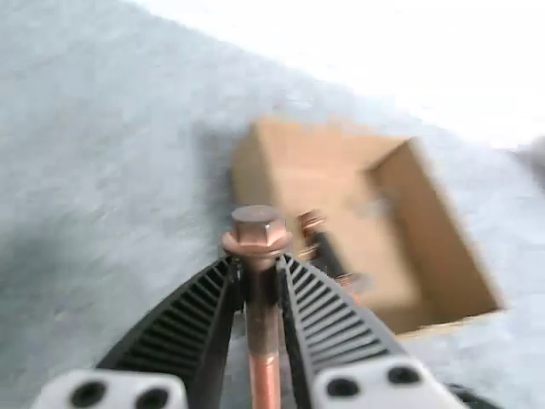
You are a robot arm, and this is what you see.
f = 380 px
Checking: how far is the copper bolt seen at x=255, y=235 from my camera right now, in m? The copper bolt seen at x=255, y=235 sits about 0.110 m away.
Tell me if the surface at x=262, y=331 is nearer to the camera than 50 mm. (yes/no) No
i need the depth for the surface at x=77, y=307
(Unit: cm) 20.0 cm from the camera.
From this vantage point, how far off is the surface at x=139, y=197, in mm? Roughly 253 mm from the viewpoint.
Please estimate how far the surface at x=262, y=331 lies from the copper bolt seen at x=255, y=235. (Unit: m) Roughly 0.031 m in a straight line.
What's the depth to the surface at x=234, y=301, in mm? 112 mm.
